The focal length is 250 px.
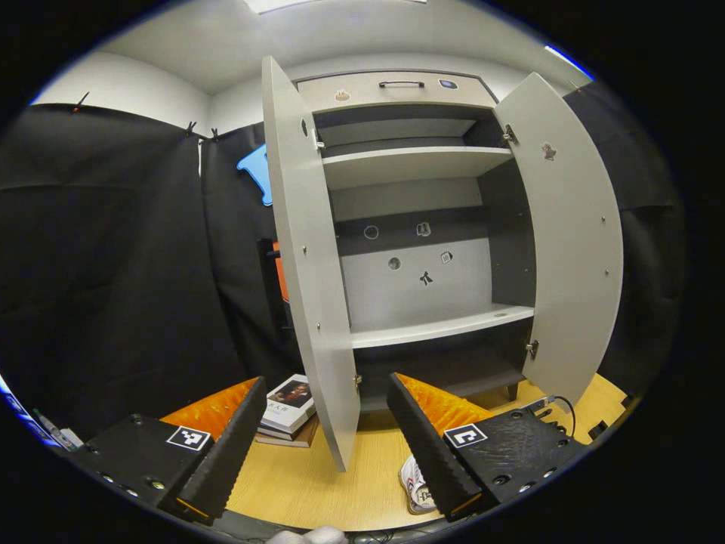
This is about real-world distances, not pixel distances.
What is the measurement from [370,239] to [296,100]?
0.487 metres

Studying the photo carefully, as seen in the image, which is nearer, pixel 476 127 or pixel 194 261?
pixel 476 127

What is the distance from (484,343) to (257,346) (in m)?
0.918

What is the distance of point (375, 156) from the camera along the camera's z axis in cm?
44.0

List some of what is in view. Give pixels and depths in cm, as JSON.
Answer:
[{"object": "cabinet", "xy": [417, 249], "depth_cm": 71.3}]

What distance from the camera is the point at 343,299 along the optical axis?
17.69 inches

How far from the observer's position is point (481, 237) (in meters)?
0.707

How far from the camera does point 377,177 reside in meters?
0.595

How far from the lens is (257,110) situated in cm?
112.9

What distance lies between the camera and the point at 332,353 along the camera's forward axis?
30.1 cm

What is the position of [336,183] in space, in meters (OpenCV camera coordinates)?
(-0.064, -0.269, 0.601)

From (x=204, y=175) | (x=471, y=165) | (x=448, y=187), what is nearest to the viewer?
(x=471, y=165)

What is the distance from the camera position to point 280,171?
0.652 ft

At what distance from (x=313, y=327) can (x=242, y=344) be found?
0.907 metres

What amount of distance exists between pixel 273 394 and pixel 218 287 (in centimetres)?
57.9

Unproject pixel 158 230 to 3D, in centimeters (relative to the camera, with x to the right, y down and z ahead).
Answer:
(-70.9, -17.5, 61.6)

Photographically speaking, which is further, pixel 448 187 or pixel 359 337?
pixel 448 187

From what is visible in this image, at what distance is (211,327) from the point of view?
0.809 m
